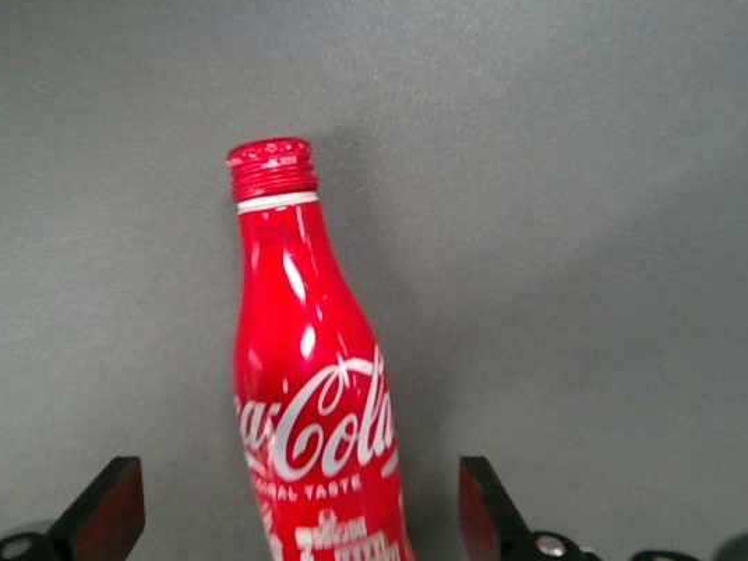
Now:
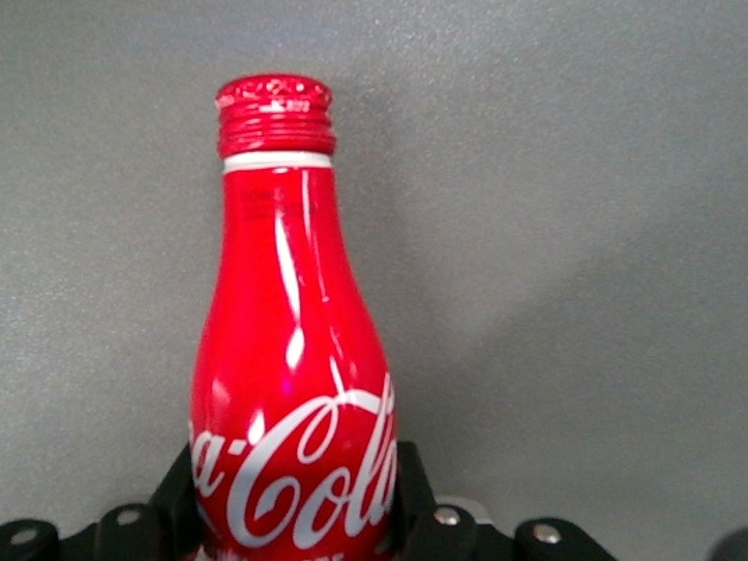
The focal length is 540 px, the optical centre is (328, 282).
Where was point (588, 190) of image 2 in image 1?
[540, 209]
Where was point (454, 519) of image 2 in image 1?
on the gripper
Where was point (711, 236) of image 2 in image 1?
[636, 246]
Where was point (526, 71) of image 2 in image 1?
[492, 116]
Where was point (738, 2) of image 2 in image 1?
[657, 64]
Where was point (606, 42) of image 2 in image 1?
[555, 94]
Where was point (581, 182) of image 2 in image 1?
[534, 203]
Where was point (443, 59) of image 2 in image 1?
[427, 106]
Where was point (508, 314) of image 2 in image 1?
[476, 306]
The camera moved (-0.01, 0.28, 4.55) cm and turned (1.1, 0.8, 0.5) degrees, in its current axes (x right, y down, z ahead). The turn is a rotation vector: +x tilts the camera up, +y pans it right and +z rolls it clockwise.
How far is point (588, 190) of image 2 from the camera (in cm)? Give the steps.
In image 1: (540, 209)
Lens distortion: small
Without the rotation = (540, 209) rotated by (-1.1, -0.8, -0.5) degrees = (530, 218)
Shift in x = 530 - 588 = -58 px
Pixels from centre = 530 - 328 = 202 px
Depth = (focal length × move right - pixels from centre × move ahead) / shift = (540 × (-0.01) - 202 × 4.55) / (-58) = (-5.4 - 919.1) / (-58) = -924.5 / (-58) = 15.9 cm
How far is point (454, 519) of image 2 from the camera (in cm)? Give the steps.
In image 1: it moves with the camera, so can't triangulate
Depth by eye ≈ 10.4 cm
